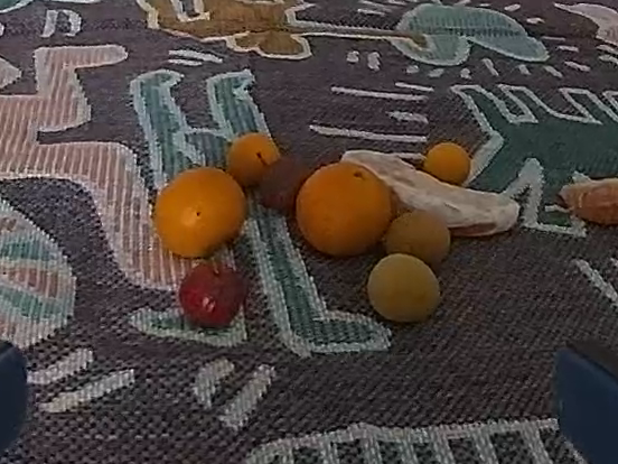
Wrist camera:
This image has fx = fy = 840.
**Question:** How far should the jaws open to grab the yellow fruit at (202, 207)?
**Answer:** 3.9 cm

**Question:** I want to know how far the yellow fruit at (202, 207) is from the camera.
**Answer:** 33.4 cm

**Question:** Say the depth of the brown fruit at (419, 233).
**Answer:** 34.6 cm

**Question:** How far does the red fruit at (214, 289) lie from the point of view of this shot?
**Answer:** 30.6 cm

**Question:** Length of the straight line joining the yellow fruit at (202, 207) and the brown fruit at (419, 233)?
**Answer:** 9.1 cm

